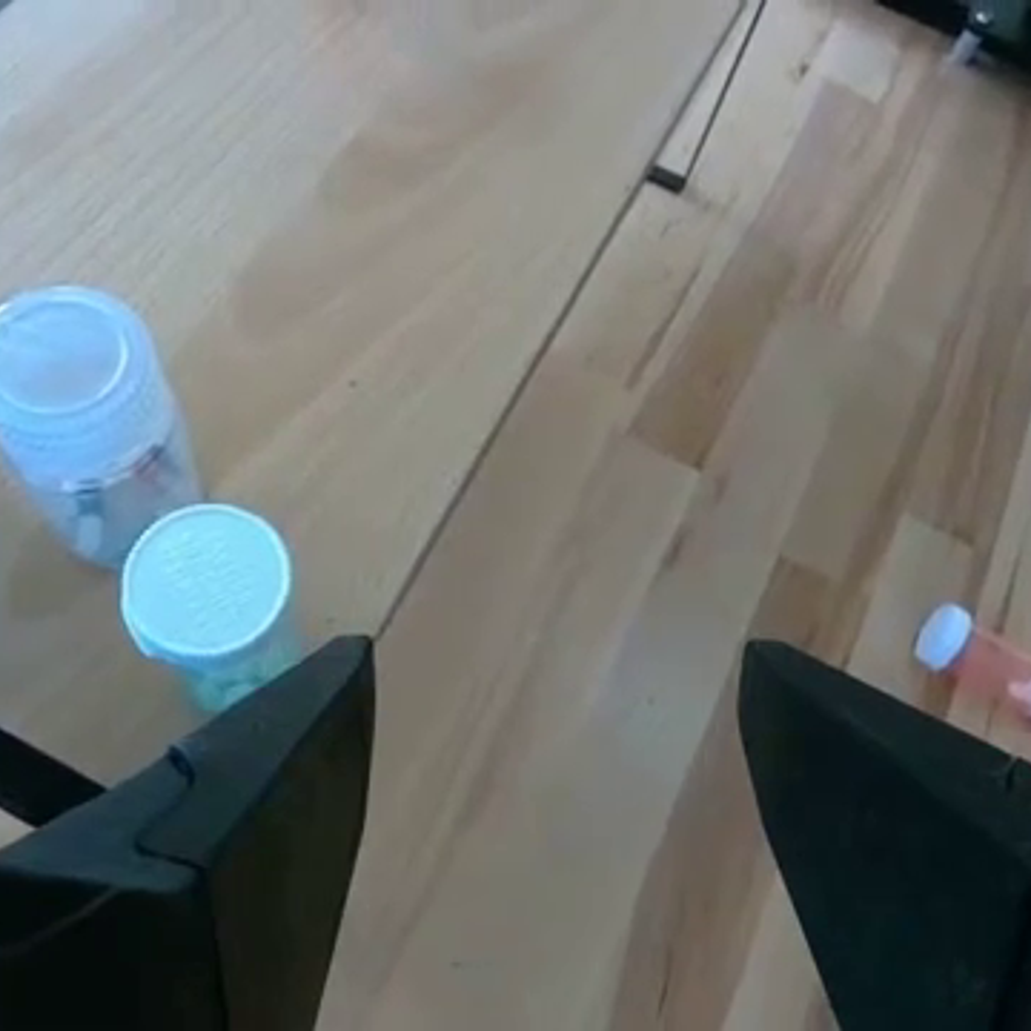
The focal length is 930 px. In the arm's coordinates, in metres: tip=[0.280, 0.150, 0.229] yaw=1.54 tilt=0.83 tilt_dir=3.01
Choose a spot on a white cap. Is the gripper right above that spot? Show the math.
White cap: pixel (207, 574)
Going straight down, the gripper lands at: (445, 897)
Gap right in the picture: about -0.052 m
Gap up in the picture: about 0.026 m
Picture right, in the arm's axes = (cos(yaw), sin(yaw)) = (cos(1.54), sin(1.54)) = (0.031, 1.000)
Picture up, in the arm's axes = (-sin(yaw), cos(yaw)) = (-1.000, 0.031)
Move = gap right * picture right + gap up * picture up = -0.052 * (0.031, 1.000) + 0.026 * (-1.000, 0.031) = (-0.028, -0.051) m
Goal = tip + move = (0.280, 0.150) + (-0.028, -0.051) = (0.252, 0.099) m
Length of the move = sqrt((-0.028)^2 + (-0.051)^2) = 0.058 m
Lined up (within 0.02 m)? 0.058 >= 0.02, so no
